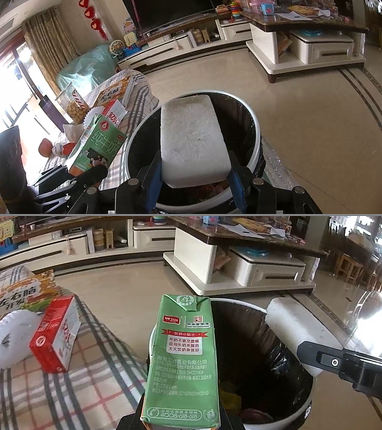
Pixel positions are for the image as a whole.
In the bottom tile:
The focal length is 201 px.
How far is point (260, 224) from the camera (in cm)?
116.2
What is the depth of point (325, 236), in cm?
236.7
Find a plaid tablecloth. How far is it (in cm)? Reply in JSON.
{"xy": [24, 417], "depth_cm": 15.1}
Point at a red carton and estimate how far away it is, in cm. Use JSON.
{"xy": [55, 337], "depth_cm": 17.3}
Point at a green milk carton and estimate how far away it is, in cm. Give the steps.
Pixel: (184, 362)
Endpoints: (150, 359), (216, 364)
Apparent size = √((216 − 150)² + (364 − 359)²) = 66 px
True size ≈ 3.2 cm
Distance from the camera = focal length × true size / apparent size = 201 × 3.2 / 66 = 9.7 cm
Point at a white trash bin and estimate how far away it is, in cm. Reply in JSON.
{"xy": [304, 411], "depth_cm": 16.7}
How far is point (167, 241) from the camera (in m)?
1.569
